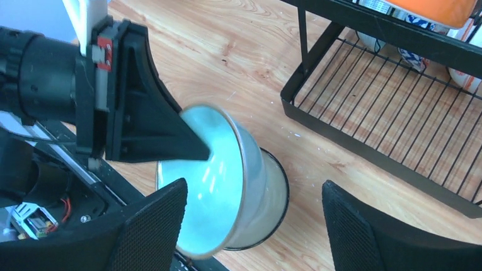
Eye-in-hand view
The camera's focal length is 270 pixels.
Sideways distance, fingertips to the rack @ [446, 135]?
25.6 cm right
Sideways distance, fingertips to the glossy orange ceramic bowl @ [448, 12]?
10.7 cm right
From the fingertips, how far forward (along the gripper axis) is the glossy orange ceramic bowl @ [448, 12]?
7.2 cm
